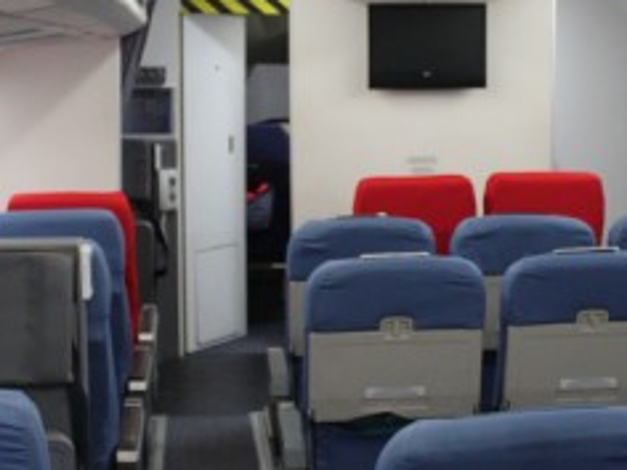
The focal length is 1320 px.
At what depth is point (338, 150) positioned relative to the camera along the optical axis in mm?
9783

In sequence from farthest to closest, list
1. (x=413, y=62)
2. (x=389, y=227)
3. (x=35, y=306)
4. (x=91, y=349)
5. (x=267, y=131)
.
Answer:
1. (x=267, y=131)
2. (x=413, y=62)
3. (x=389, y=227)
4. (x=91, y=349)
5. (x=35, y=306)

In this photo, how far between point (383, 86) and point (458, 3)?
0.82 meters

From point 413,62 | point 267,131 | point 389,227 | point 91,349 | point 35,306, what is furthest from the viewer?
point 267,131

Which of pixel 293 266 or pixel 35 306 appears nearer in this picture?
pixel 35 306

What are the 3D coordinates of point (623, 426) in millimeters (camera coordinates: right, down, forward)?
(690, 426, 2922)

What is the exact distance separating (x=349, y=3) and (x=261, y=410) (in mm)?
3013

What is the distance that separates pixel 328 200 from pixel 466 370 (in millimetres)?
4700

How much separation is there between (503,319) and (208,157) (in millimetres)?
5893

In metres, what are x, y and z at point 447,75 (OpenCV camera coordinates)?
(0.99, -1.17, 9.67)

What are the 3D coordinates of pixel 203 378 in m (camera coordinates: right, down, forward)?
(-0.83, 1.08, 10.12)

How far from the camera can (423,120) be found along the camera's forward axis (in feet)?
32.1

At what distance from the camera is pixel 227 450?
324 inches

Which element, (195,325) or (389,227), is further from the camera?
(195,325)

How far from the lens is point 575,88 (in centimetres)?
1218

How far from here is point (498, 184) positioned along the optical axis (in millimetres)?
8506

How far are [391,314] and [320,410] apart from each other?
0.52 metres

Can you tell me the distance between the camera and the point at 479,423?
2.91 metres

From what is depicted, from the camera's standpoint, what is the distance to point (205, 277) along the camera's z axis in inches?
429

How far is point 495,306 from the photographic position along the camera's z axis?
693 cm

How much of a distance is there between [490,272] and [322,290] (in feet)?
6.40

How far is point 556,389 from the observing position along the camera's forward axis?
517cm

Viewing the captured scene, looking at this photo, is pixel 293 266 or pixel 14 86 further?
pixel 14 86
